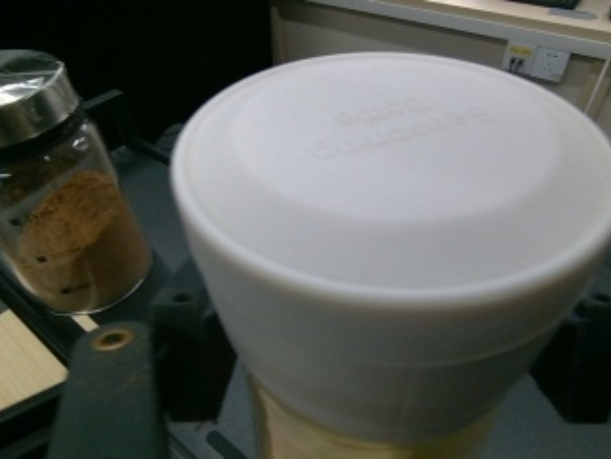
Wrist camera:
(1) What's the z-distance of the steel-lidded jar at (31, 180) from the camera, in inches? Tell me briefly.
Solution: 6.3 inches from the camera.
(2) How far off is pixel (130, 146) from whoever took this picture, in inches? Tell me briefly.
Solution: Pixel (130, 146) sits about 12.2 inches away.
(3) I want to know how far the white lid at (398, 192) is from the camera. (Unit: inches) Tell me briefly.
Solution: Roughly 2.1 inches.
(4) Compute the depth of pixel (291, 23) in camera coordinates. (Unit: inches) Tell me briefly.
Solution: Somewhere near 64.5 inches.
(5) Tell me the distance between the camera and pixel (506, 48). (Unit: inches) Tell me briefly.
Solution: It's 48.7 inches away.
(6) Is pixel (545, 371) nearer to the point the photo was taken from than pixel (306, 25)? Yes or no?
Solution: Yes
